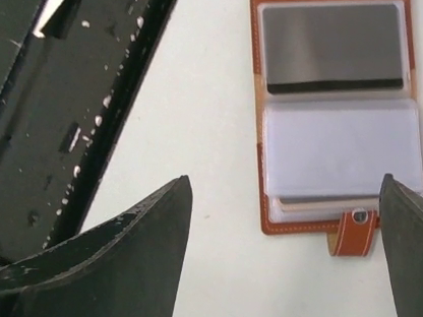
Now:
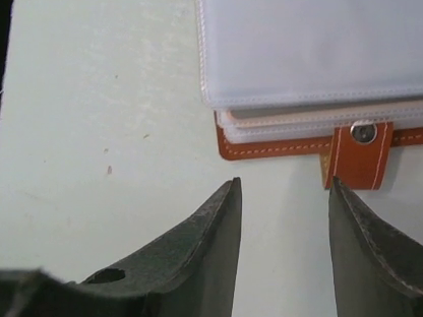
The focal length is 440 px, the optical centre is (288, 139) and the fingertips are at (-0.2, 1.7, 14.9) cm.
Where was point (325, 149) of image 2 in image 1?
[332, 229]
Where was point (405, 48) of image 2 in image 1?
[385, 167]
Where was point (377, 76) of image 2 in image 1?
[370, 182]
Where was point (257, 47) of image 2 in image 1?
[300, 160]
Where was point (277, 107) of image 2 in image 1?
[309, 197]
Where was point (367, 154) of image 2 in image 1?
[361, 231]
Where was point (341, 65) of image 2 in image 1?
[349, 175]
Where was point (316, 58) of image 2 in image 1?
[335, 170]
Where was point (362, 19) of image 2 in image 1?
[361, 149]
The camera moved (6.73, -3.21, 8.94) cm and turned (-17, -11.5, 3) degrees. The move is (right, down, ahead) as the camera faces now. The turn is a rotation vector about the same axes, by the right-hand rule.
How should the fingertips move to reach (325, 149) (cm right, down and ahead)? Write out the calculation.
Same point in image 1: (332, 229)
Lens distortion: small
With the camera's turn undone = (332, 229) rotated by (17, 11.5, -3) degrees = (425, 93)
Disparity in x = 425 - 325 = 100 px
Pixels from centre = 425 - 288 = 137 px
Depth = (focal length * move right - pixels from centre * move ahead) / disparity = (440 * 6.73 - 137 * 8.94) / 100 = (2961.2 - 1224.78) / 100 = 1736.42 / 100 = 17.4 cm
Right of the camera = (x - centre x) * depth / focal length = (325 - 288) * 17.4 / 440 = 1.5 cm
Down from the camera = (y - centre y) * depth / focal length = (149 - 139) * 17.4 / 440 = 0.4 cm
From the fingertips = (right, down, depth) - fingertips = (1.5, 0.4, 17.4) - (-0.2, 1.7, 14.9) = (1.7, -1.3, 2.5) cm
Is that point where the fingertips would close? no
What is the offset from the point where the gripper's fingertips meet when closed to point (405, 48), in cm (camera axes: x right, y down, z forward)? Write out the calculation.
Same point in image 1: (385, 167)
Lens distortion: small
With the camera's turn undone = (385, 167) rotated by (17, 11.5, -3) degrees = (486, 23)
Disparity in x = 486 - 405 = 81 px
Pixels from centre = 486 - 288 = 198 px
Depth = (focal length * move right - pixels from centre * move ahead) / disparity = (440 * 6.73 - 198 * 8.94) / 81 = (2961.2 - 1770.12) / 81 = 1191.08 / 81 = 14.7 cm
Right of the camera = (x - centre x) * depth / focal length = (405 - 288) * 14.7 / 440 = 3.9 cm
Down from the camera = (y - centre y) * depth / focal length = (48 - 139) * 14.7 / 440 = -3.0 cm
From the fingertips = (right, down, depth) - fingertips = (3.9, -3.0, 14.7) - (-0.2, 1.7, 14.9) = (4.1, -4.7, -0.2) cm
Is that point where the fingertips would close? no
